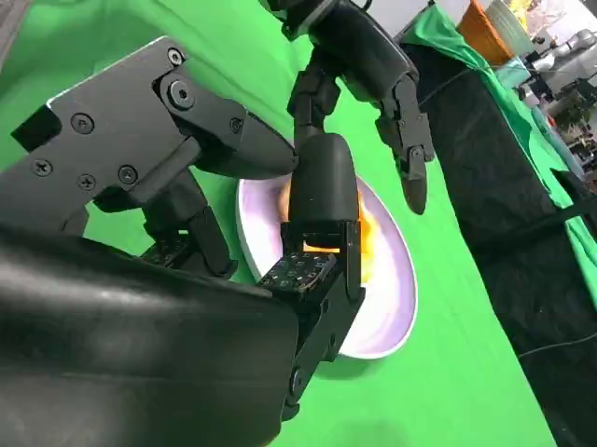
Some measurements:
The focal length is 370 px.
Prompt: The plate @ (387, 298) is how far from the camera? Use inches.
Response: 12.3

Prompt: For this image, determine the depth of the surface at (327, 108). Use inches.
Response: 10.7

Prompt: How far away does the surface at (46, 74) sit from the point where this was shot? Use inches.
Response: 8.4

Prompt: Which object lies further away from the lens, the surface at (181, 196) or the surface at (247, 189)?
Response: surface at (247, 189)

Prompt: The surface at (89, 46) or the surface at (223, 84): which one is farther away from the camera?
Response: surface at (223, 84)

